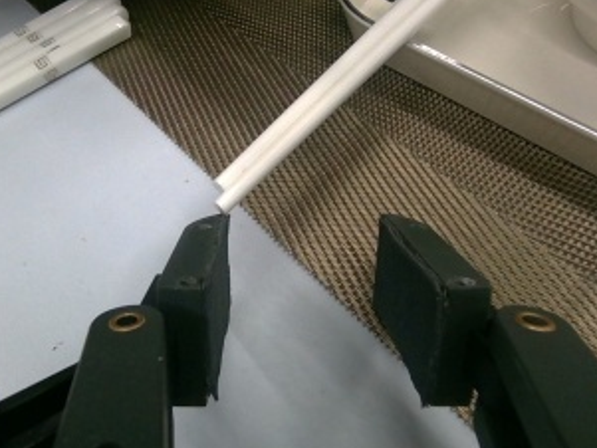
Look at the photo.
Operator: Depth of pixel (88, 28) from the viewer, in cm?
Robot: About 15.7 cm.
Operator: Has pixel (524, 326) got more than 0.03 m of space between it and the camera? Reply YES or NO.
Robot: YES.
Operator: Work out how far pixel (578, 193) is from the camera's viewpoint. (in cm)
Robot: About 12.8 cm.
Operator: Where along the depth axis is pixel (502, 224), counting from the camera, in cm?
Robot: About 12.3 cm.
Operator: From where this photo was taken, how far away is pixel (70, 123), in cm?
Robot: About 14.4 cm.
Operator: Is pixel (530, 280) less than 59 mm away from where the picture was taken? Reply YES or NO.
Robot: NO.
